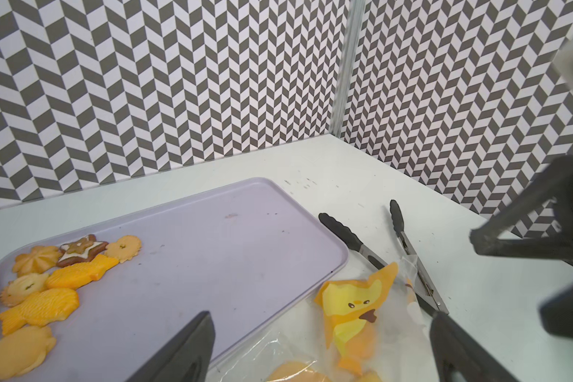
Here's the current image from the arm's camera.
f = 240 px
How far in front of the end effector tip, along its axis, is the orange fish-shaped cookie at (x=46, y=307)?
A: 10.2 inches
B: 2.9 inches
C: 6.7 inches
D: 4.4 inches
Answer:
D: 4.4 inches
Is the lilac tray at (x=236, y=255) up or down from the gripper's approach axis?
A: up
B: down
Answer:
B: down
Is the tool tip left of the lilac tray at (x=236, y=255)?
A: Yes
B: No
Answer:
B: No
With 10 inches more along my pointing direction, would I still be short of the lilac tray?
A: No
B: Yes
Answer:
A: No
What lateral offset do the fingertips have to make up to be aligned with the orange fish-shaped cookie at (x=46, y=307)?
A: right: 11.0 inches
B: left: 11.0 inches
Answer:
B: left: 11.0 inches
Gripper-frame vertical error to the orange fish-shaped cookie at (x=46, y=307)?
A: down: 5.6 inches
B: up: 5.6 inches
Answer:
A: down: 5.6 inches
